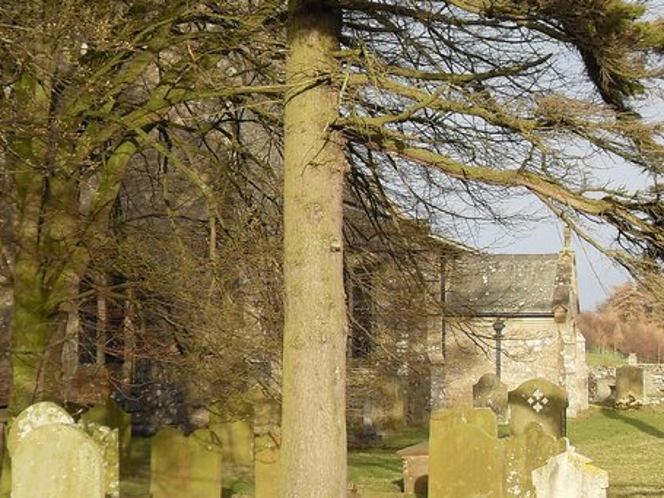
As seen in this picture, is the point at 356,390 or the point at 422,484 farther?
the point at 356,390

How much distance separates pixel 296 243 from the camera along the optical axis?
557 inches

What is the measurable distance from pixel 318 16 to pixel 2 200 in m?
5.75

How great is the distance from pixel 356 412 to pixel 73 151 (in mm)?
18201

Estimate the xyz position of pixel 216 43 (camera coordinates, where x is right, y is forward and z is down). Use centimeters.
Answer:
(-138, 1659, -248)

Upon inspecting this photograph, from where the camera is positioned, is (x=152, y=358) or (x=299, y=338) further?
(x=152, y=358)

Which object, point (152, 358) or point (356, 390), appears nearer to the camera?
point (152, 358)

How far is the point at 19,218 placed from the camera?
16.5 meters

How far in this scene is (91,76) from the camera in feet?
52.6

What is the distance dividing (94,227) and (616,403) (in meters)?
25.9

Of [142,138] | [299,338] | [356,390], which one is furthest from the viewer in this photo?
[356,390]

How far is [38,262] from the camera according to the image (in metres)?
16.4

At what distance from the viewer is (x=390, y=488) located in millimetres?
19981

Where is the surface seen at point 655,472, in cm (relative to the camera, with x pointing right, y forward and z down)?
(514, 2166, 354)

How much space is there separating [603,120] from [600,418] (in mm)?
22512

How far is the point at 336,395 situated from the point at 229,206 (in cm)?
465

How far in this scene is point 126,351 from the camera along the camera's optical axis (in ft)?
57.4

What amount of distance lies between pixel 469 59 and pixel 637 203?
3708mm

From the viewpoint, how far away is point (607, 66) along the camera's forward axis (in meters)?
13.4

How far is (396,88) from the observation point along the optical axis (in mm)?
13704

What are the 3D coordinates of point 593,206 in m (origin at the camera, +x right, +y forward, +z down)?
(2.55, 13.30, -0.41)

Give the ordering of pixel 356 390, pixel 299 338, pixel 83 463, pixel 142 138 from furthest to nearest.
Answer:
pixel 356 390
pixel 142 138
pixel 299 338
pixel 83 463

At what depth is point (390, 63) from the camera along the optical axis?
16431mm
